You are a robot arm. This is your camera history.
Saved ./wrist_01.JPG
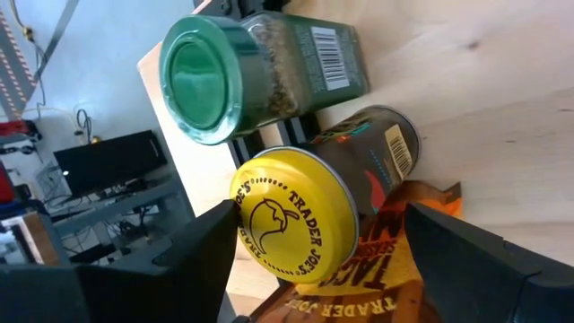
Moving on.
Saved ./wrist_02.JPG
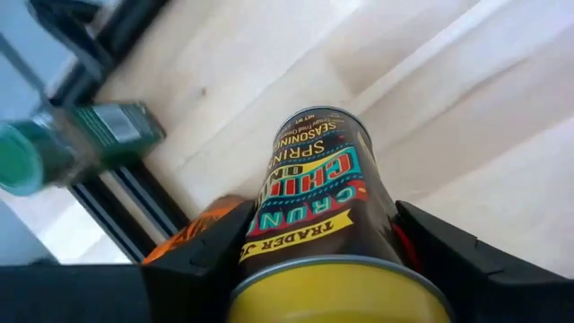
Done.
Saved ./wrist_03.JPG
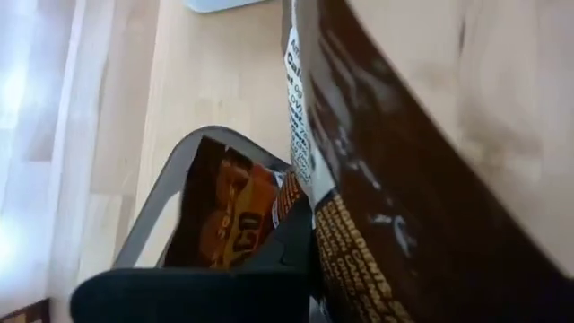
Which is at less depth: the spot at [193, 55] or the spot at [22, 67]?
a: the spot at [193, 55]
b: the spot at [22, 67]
a
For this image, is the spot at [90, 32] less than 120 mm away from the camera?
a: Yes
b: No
b
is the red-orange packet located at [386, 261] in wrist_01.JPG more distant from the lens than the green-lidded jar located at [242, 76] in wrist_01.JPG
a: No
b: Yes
b
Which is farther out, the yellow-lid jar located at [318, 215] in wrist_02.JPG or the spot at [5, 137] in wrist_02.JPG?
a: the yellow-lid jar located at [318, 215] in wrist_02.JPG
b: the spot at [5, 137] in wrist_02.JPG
b
